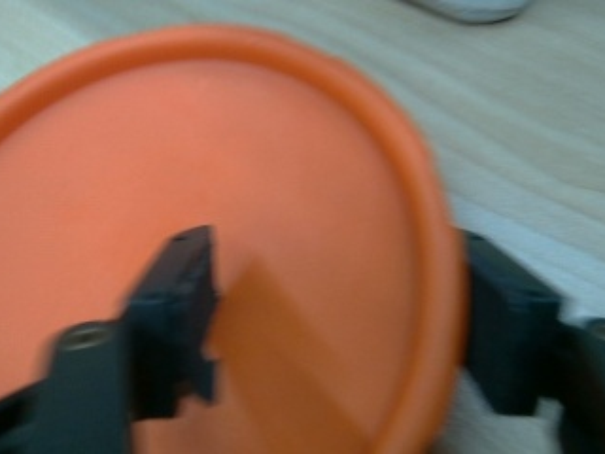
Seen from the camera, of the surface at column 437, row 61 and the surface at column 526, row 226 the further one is the surface at column 437, row 61.
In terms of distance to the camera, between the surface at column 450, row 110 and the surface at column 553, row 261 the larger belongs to the surface at column 450, row 110.
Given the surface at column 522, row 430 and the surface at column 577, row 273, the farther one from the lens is the surface at column 577, row 273.
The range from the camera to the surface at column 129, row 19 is 0.17 metres.
